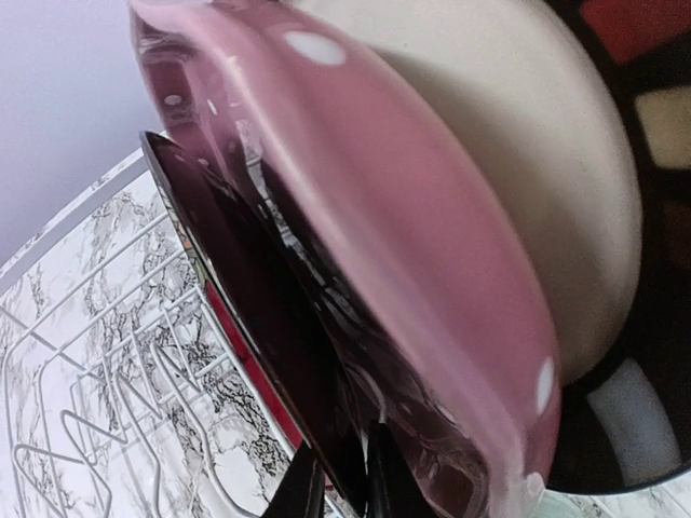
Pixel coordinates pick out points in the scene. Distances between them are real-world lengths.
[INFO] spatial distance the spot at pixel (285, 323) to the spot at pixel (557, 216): 2.5 in
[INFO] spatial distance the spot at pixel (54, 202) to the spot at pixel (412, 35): 23.2 in
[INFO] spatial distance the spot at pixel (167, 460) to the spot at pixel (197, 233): 7.7 in
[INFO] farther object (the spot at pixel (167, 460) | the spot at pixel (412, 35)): the spot at pixel (167, 460)
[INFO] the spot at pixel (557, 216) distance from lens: 2.7 in
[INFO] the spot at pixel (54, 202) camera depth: 17.8 in
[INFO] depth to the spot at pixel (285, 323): 3.3 in
